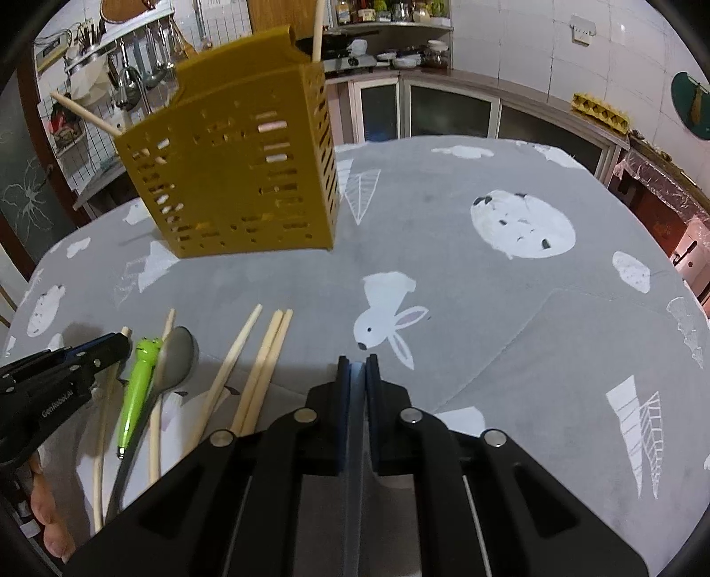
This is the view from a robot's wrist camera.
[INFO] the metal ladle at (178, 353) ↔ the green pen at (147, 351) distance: 30 millimetres.
